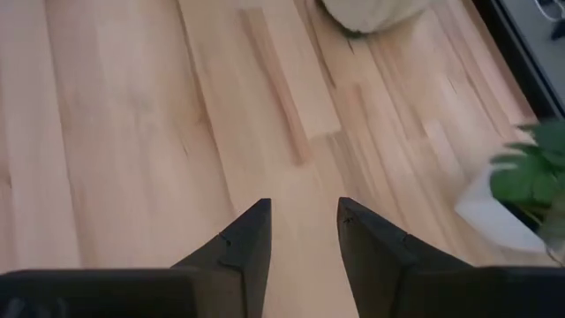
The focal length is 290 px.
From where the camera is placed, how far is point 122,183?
0.880 ft

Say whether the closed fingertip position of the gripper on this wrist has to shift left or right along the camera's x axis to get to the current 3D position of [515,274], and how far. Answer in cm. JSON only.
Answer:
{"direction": "right", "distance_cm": 2.0}

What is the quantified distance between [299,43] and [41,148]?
28.7 centimetres

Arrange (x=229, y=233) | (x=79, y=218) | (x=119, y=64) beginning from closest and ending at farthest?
(x=229, y=233), (x=79, y=218), (x=119, y=64)

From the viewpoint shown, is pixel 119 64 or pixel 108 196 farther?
pixel 119 64

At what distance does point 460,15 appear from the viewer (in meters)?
0.385

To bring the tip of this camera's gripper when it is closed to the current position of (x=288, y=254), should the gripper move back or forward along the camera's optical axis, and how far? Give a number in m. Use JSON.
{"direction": "forward", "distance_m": 0.162}

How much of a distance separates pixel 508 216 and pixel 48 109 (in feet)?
1.422

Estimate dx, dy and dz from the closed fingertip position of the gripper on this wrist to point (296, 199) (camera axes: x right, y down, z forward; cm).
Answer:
(0.5, 2.0, 17.7)

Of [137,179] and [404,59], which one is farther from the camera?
[404,59]

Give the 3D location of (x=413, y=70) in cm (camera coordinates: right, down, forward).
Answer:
(16.3, -11.0, 35.0)

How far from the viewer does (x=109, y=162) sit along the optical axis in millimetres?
272

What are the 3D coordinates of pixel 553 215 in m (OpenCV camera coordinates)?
(0.227, 0.046, 0.236)

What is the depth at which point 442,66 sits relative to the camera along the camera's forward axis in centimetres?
35.7

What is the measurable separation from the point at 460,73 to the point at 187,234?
14.64 inches

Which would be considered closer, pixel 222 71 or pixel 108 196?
pixel 108 196

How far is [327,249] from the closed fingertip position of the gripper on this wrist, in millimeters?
185

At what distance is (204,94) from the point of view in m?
0.304

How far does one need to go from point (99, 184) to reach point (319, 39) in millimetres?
283

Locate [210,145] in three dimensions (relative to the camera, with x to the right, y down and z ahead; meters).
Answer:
(-0.071, -0.015, 0.290)

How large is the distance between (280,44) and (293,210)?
0.192 metres

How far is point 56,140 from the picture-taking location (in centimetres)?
27.1

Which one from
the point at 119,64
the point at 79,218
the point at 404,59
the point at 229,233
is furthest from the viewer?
the point at 404,59

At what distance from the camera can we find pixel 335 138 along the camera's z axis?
31.1 cm

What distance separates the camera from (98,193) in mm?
263

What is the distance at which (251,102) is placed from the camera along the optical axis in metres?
0.309

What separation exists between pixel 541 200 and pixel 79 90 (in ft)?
1.346
